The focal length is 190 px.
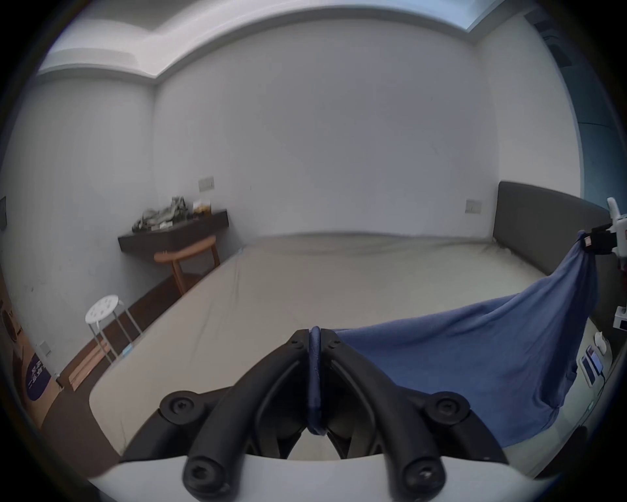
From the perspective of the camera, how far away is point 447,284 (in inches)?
25.63

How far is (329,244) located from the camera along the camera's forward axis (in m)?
1.17

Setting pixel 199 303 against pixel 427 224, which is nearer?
pixel 199 303

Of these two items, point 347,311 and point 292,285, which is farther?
point 292,285

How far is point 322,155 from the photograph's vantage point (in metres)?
1.17

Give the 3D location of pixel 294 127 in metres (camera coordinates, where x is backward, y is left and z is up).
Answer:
(-1.115, 0.140, 0.871)

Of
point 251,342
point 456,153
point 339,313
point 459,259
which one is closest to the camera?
point 251,342

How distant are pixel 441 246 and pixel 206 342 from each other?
1334 mm

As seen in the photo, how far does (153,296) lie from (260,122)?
6.415ft

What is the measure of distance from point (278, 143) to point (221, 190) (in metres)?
0.61

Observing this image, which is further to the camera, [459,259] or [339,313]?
[459,259]

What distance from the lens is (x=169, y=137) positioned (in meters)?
1.22

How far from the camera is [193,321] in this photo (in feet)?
1.78

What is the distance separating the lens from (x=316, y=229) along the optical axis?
1373 mm

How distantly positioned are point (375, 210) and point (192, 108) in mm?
1848

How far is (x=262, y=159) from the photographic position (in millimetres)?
1234

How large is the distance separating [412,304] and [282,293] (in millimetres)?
482

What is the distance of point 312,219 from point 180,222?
0.99 metres

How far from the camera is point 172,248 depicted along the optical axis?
925 mm

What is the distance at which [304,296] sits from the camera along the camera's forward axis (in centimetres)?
68.1

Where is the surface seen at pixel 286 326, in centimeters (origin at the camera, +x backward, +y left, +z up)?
(-53.6, 8.5, -22.9)

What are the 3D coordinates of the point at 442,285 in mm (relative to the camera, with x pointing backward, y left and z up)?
(-650, -540, -139)

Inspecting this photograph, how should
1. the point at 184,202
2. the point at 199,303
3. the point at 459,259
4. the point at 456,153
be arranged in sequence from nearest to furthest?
the point at 199,303 < the point at 459,259 < the point at 456,153 < the point at 184,202
